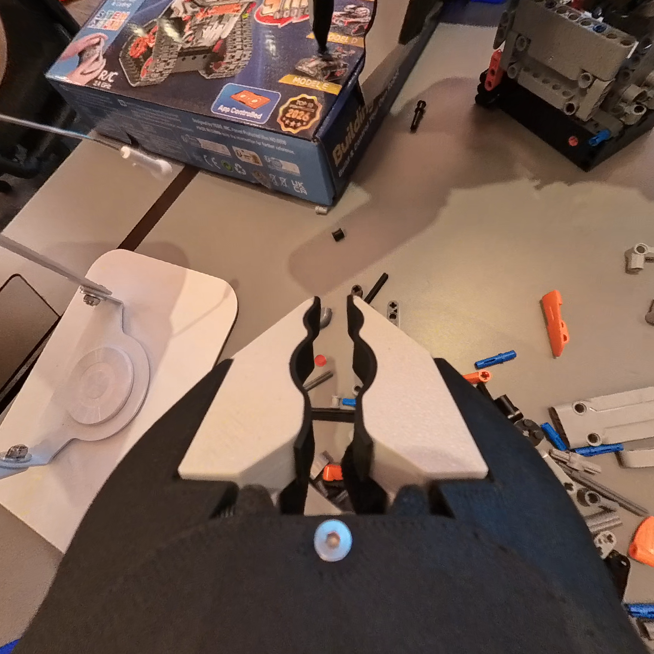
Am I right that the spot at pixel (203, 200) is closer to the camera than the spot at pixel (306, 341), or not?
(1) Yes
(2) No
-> (2) No
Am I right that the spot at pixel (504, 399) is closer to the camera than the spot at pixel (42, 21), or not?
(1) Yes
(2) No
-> (1) Yes
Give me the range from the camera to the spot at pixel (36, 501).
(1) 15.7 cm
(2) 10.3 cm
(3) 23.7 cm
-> (3) 23.7 cm
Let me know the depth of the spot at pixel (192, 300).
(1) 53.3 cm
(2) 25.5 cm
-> (2) 25.5 cm
